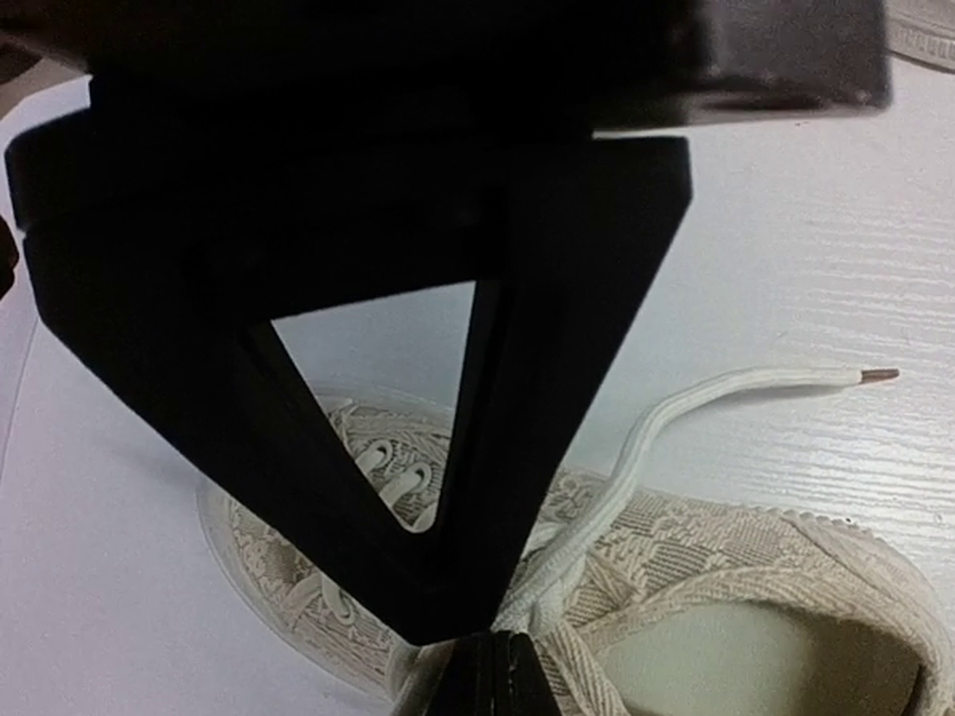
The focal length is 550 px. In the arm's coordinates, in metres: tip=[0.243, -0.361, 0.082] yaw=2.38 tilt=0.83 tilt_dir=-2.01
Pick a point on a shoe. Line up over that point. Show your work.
Shoe: pixel (917, 28)
Spot straight below the gripper: (583, 607)
Error right in the picture ≈ 0.171 m
Error up in the picture ≈ 0.206 m
Picture right, in the arm's axes = (cos(yaw), sin(yaw)) = (cos(2.38), sin(2.38)) = (-0.724, 0.690)
Picture up, in the arm's axes = (-sin(yaw), cos(yaw)) = (-0.690, -0.724)
Move = error right × picture right + error up × picture up = 0.171 × (-0.724, 0.690) + 0.206 × (-0.690, -0.724) = (-0.266, -0.031) m
Target = tip + move = (0.243, -0.361) + (-0.266, -0.031) = (-0.023, -0.392) m
Length of the move = √((-0.266)² + (-0.031)²) = 0.268 m
Already lined up (within 0.02 m)? 0.268 ≥ 0.02, so no
